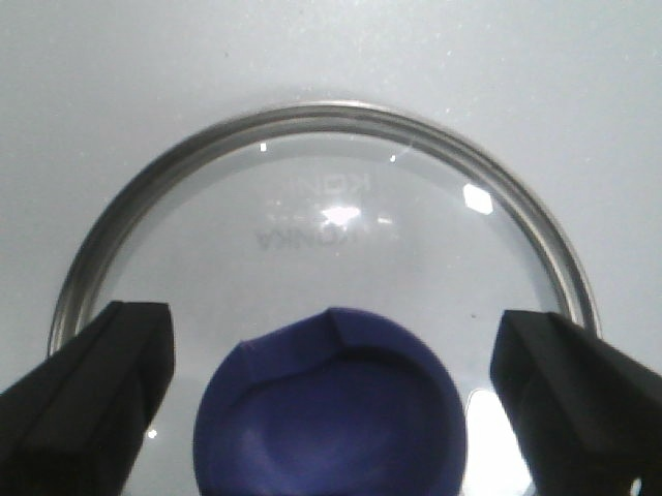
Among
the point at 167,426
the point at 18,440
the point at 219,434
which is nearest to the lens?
the point at 18,440

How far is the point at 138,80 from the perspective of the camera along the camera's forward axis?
0.576ft

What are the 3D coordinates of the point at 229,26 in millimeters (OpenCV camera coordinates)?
(-35, -69, 176)

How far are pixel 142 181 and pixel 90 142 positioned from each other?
0.023 metres

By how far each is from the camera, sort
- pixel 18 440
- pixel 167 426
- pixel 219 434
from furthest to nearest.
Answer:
pixel 167 426, pixel 219 434, pixel 18 440

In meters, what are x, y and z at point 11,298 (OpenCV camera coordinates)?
(-0.109, 0.025, 0.174)

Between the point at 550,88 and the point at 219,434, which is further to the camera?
the point at 550,88

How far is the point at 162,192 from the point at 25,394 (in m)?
0.104

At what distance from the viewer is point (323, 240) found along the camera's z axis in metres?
0.175

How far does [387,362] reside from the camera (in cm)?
12.4

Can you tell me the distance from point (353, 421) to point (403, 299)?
0.058m

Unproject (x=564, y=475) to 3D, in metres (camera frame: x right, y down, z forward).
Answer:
(0.035, 0.038, 0.077)

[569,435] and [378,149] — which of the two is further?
[378,149]

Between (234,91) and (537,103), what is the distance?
105mm

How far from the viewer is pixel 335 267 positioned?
17.5cm

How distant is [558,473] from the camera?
0.079 meters

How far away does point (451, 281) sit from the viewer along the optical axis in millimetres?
175

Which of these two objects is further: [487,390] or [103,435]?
[487,390]

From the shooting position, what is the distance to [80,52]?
17.6 centimetres

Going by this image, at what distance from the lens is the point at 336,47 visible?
17.6 cm

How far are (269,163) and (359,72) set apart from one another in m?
0.044

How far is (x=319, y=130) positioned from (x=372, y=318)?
0.257 ft

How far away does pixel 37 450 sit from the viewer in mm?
68
